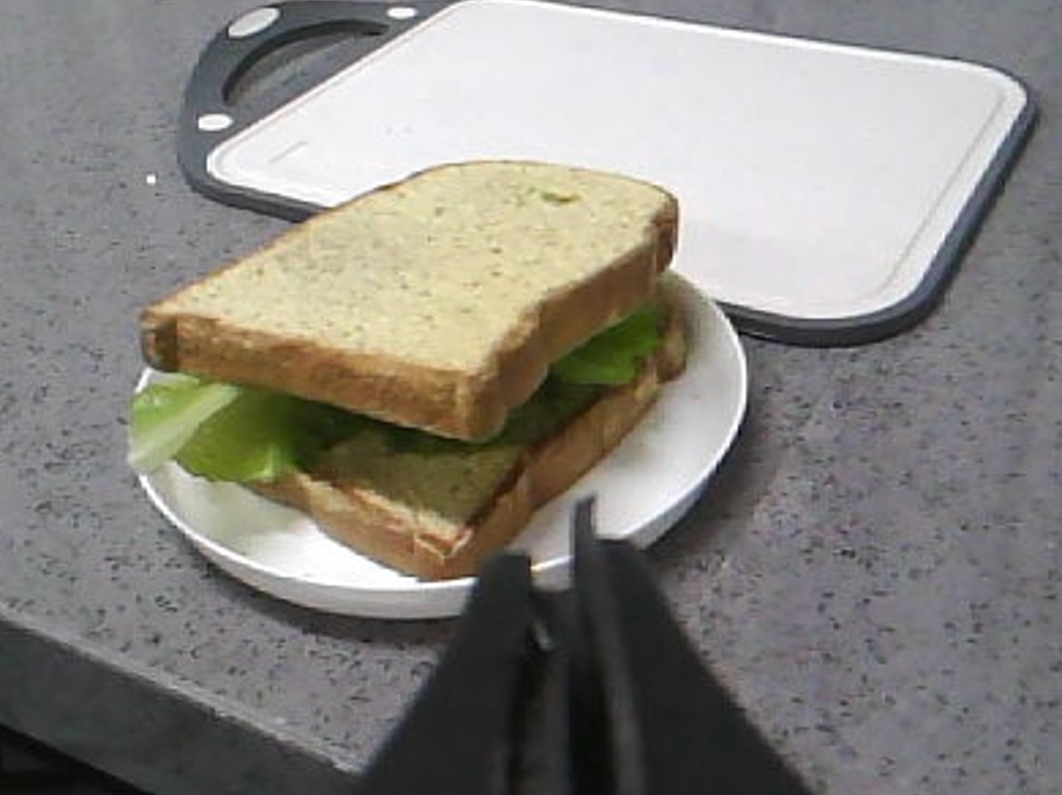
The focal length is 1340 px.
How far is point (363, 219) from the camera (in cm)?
40.9
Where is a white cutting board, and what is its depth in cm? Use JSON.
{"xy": [834, 172], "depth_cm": 53.1}
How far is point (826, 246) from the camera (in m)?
0.483
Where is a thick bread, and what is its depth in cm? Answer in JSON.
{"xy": [423, 303], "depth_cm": 34.7}
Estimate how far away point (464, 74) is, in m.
0.635
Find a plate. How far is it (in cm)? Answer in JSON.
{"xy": [652, 477], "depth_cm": 37.9}
